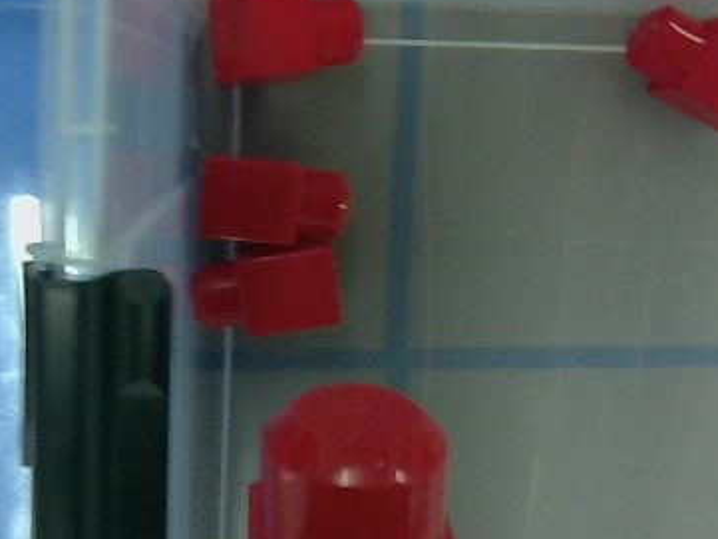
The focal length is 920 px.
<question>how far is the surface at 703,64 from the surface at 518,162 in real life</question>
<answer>7.5 cm</answer>
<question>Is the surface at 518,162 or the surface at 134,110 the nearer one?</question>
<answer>The surface at 134,110</answer>
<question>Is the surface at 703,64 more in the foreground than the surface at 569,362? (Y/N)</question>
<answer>Y</answer>
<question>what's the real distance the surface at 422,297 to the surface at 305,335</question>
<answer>5.1 cm</answer>
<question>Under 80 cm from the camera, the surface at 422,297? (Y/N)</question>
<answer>Y</answer>
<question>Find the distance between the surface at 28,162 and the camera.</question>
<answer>35.3 cm</answer>
